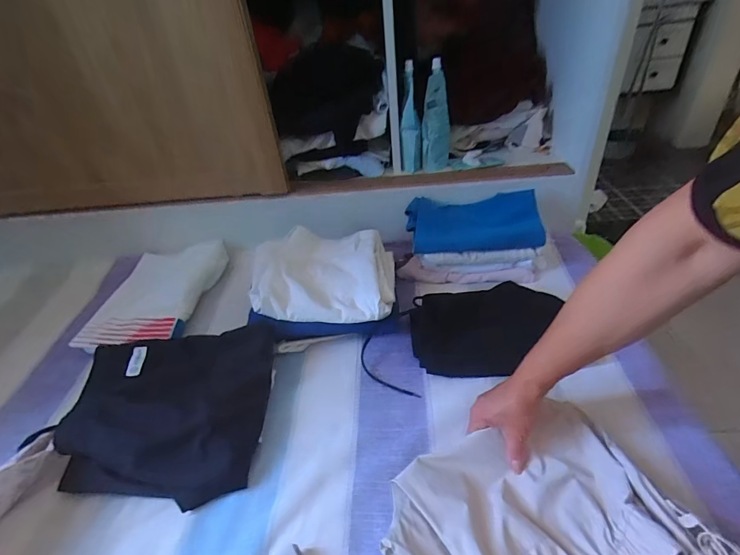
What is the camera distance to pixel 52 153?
0.805 meters

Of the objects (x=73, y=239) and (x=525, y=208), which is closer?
(x=525, y=208)

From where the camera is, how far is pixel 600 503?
0.433 meters

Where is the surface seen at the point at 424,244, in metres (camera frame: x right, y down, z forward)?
(0.104, -0.064, 0.748)

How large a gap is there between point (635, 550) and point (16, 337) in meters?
1.069

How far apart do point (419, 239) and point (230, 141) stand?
448 mm

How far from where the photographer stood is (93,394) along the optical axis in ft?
1.857

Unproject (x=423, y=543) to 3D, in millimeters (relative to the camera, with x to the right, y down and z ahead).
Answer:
(59, 295, 432)

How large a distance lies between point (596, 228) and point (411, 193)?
1.197 metres

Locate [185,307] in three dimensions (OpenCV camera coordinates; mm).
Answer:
(-366, 59, 774)

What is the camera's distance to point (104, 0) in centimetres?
66.1

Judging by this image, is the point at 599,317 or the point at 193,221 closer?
the point at 599,317

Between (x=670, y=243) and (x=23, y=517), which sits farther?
(x=23, y=517)

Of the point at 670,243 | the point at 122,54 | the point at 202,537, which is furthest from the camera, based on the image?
the point at 122,54

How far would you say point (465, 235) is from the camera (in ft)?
2.462

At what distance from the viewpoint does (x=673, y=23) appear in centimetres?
173.8

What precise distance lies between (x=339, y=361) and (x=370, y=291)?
5.23 inches

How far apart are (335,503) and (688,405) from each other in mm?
492

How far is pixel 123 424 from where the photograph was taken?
0.528 meters

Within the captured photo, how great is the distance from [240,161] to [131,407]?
20.99 inches

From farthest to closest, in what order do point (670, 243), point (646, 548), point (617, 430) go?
1. point (617, 430)
2. point (646, 548)
3. point (670, 243)

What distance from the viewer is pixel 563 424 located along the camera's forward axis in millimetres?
496

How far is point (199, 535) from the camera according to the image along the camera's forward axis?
0.483 meters
